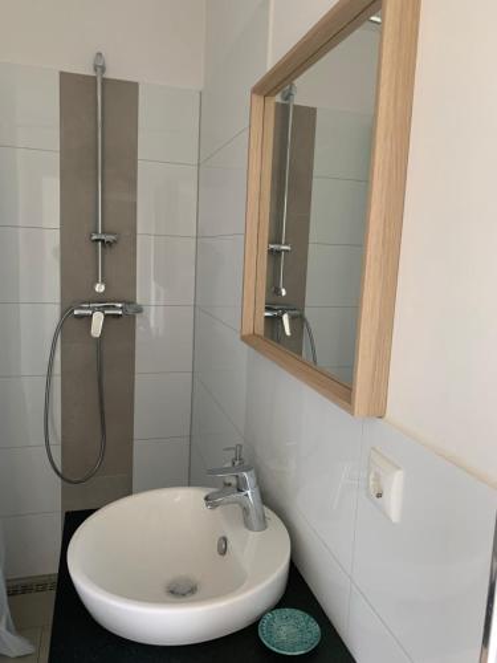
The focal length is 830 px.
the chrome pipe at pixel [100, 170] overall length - 0.8 m.
